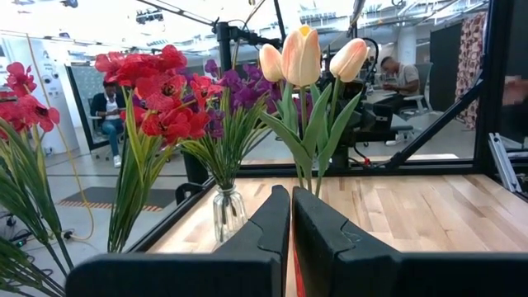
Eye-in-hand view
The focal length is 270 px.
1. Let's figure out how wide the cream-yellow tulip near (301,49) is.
3.1 cm.
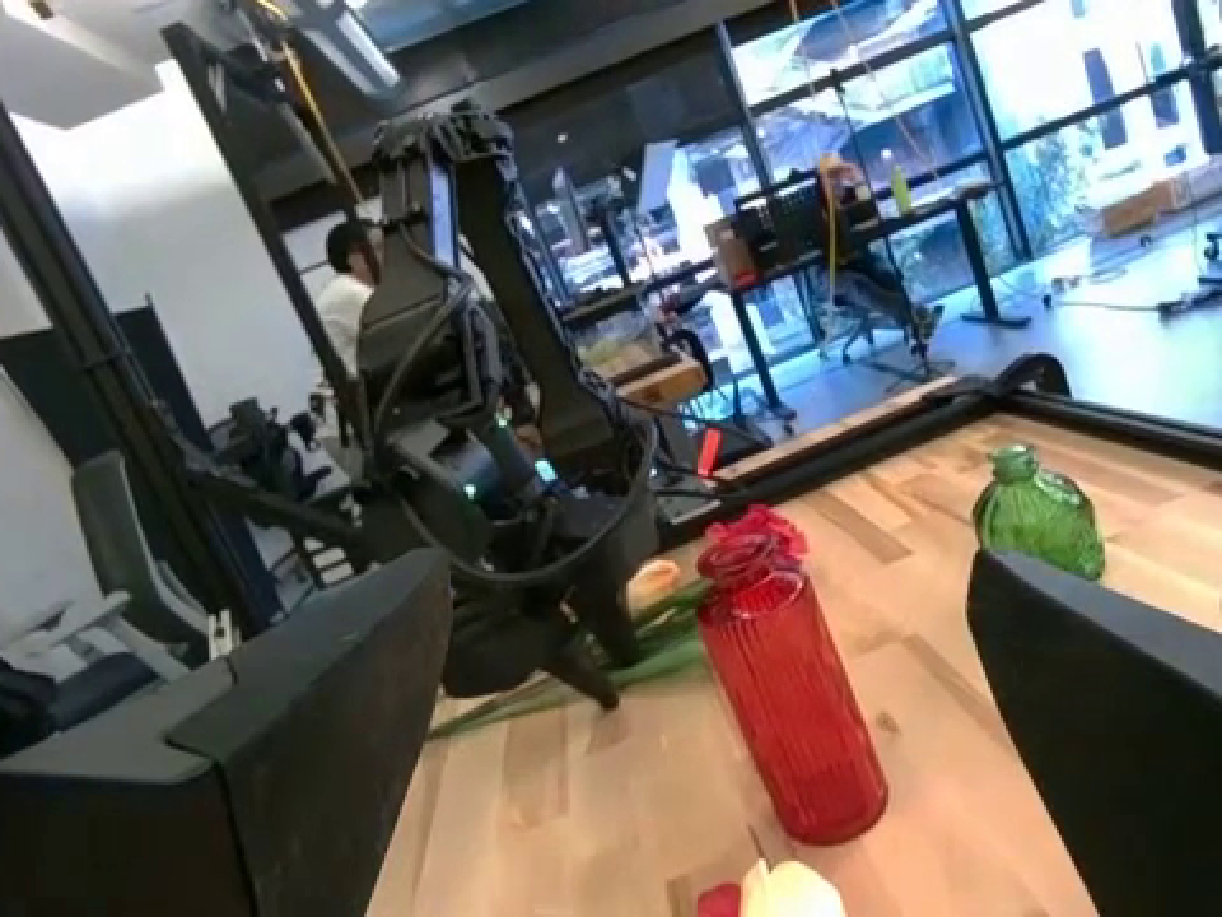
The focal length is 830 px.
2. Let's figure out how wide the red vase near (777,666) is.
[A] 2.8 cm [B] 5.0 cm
B
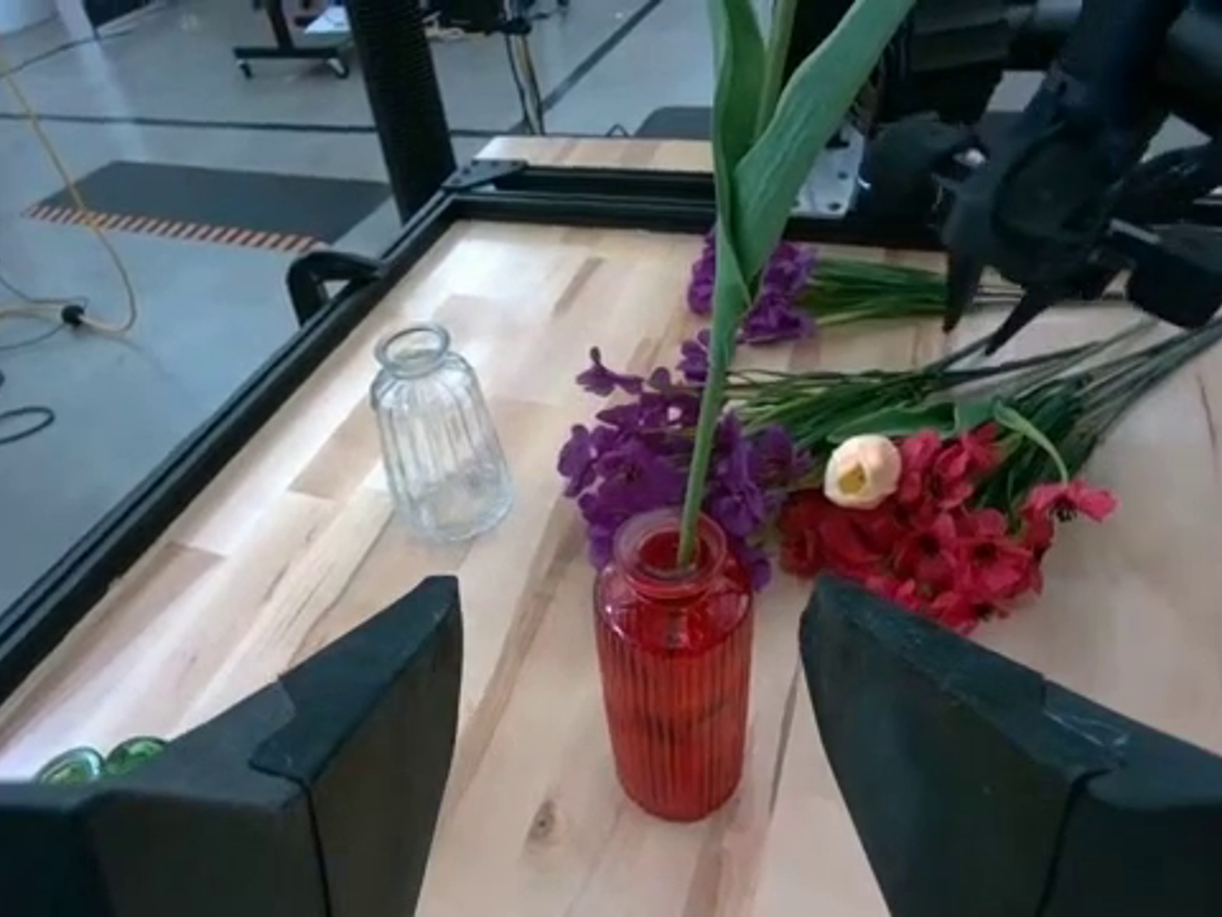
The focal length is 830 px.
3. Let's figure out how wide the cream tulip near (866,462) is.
3.2 cm.
